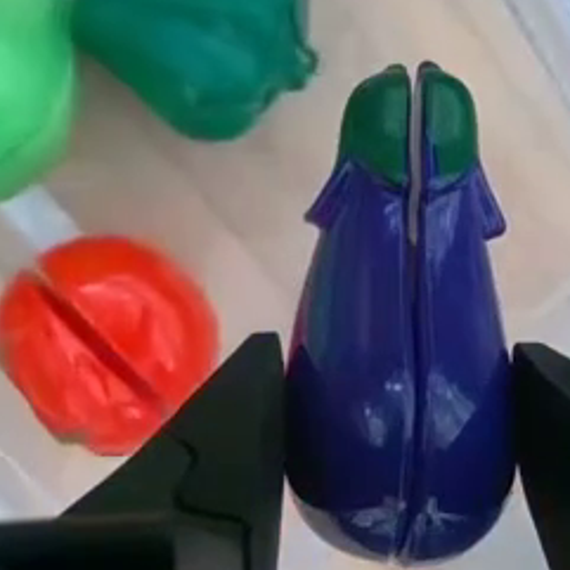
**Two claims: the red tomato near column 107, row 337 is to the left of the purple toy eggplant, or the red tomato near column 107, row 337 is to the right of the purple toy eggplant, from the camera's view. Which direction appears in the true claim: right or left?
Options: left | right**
left

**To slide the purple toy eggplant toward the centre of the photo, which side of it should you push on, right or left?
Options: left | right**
right

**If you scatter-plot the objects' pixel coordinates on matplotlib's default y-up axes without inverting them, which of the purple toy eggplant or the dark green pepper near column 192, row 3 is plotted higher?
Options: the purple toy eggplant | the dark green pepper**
the purple toy eggplant

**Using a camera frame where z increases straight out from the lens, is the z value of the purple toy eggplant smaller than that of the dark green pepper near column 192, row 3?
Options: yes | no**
yes

